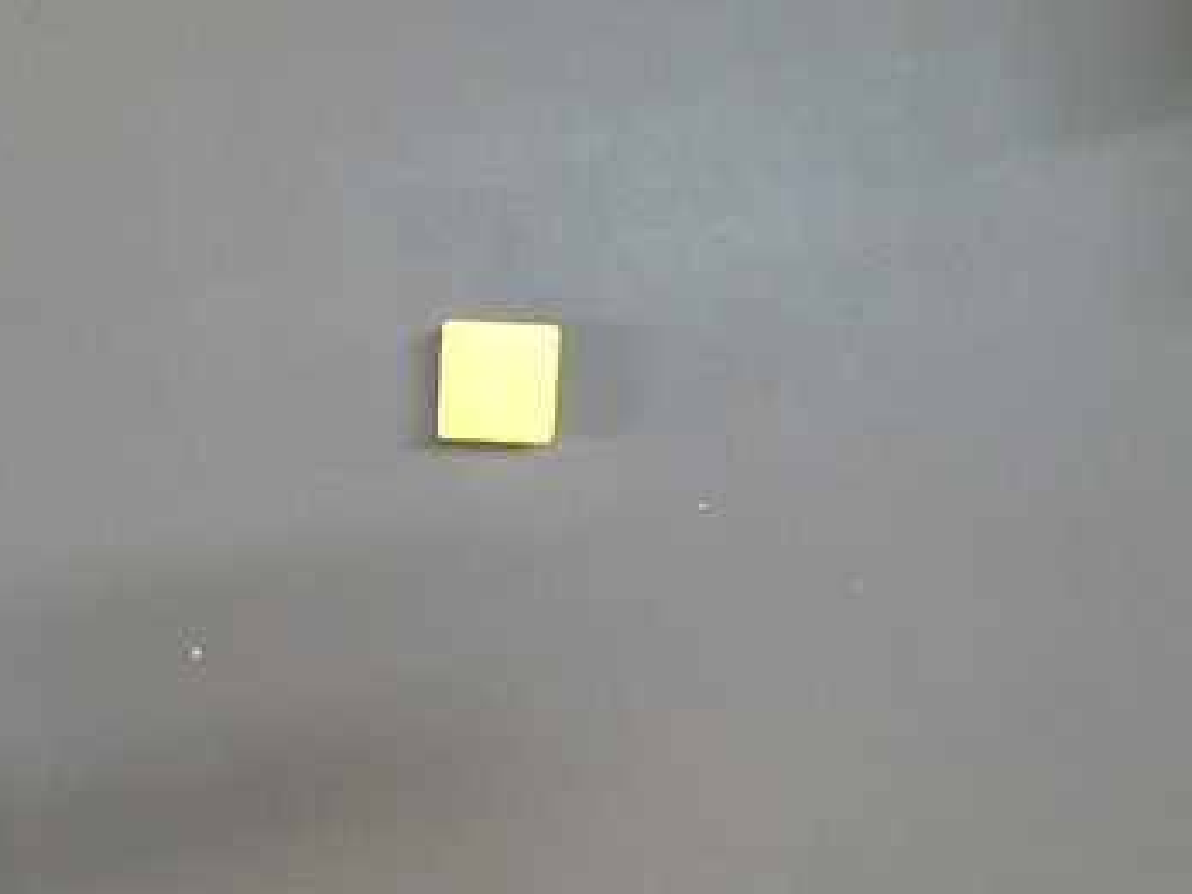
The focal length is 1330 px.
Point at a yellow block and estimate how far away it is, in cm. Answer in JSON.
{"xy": [494, 368], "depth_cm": 57.0}
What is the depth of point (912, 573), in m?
0.617
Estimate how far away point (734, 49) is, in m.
0.576
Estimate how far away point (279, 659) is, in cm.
63.1
